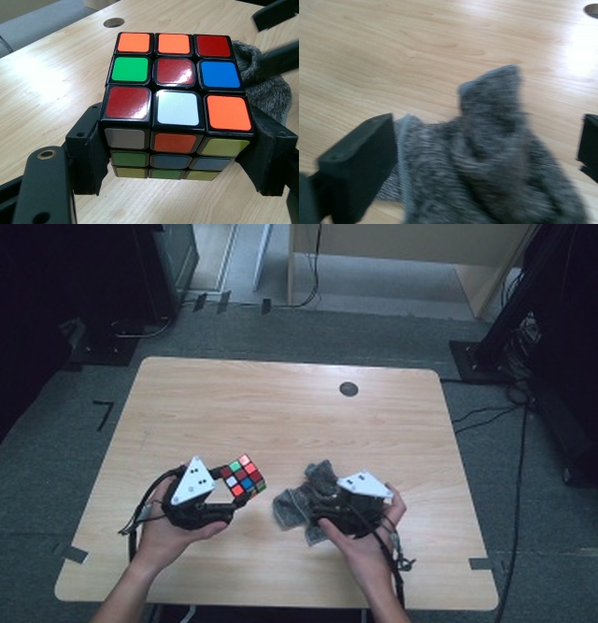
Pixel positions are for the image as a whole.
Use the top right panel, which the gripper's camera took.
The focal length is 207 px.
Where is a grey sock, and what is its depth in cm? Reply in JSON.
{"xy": [483, 171], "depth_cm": 12.3}
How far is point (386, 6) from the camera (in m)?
0.360
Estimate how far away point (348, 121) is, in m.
0.216
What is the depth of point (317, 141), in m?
0.203
